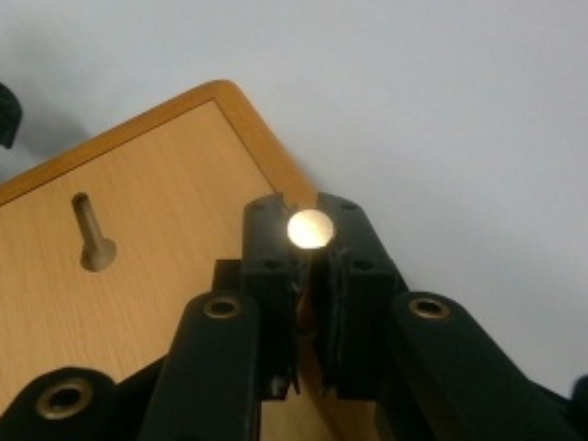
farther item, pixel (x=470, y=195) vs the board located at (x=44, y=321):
Pixel (x=470, y=195).
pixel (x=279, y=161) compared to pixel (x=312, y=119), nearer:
Pixel (x=279, y=161).
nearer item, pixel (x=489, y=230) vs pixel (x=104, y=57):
Pixel (x=489, y=230).
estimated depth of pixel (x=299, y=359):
88 mm.
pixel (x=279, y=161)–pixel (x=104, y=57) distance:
163 mm.
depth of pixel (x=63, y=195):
124 mm.
